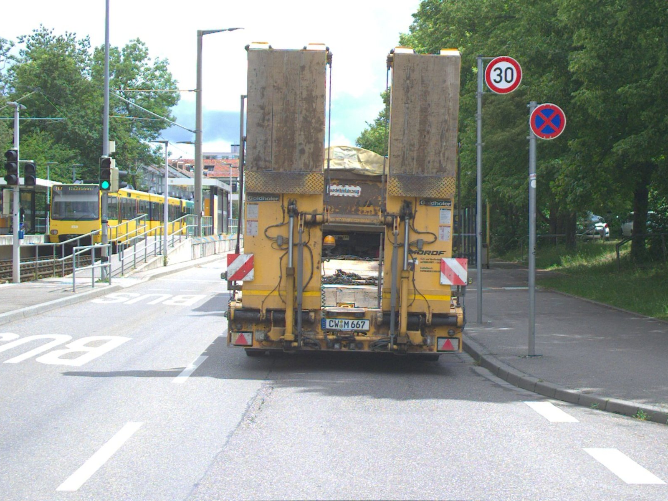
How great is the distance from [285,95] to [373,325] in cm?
247

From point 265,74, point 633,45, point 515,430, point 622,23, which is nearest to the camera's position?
point 515,430

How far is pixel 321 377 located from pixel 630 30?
7.35 meters

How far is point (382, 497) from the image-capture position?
8.42 metres

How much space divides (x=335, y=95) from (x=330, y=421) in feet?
12.4

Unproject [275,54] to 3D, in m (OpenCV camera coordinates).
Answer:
(-0.57, -1.92, 14.16)

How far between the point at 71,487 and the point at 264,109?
639 centimetres

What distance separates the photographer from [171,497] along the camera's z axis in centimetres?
825

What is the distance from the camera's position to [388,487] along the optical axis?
342 inches

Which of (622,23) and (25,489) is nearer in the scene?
(25,489)

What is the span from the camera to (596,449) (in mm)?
10513

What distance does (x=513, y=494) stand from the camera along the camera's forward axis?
857 centimetres

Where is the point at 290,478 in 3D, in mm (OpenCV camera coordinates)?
(-268, 1408, 8915)

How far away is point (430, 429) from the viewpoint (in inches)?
450

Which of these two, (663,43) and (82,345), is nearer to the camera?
(82,345)

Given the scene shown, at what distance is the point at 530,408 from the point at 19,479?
18.5 ft

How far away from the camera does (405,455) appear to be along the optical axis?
10.1 metres

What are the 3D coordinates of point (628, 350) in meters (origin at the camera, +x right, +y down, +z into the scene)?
(3.74, 1.26, 18.13)

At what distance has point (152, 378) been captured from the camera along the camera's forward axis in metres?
14.7

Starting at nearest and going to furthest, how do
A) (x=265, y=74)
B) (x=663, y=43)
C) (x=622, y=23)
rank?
(x=265, y=74), (x=622, y=23), (x=663, y=43)

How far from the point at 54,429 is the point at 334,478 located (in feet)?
9.26

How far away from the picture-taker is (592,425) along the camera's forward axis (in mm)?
11932

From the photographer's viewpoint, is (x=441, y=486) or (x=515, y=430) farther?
(x=515, y=430)
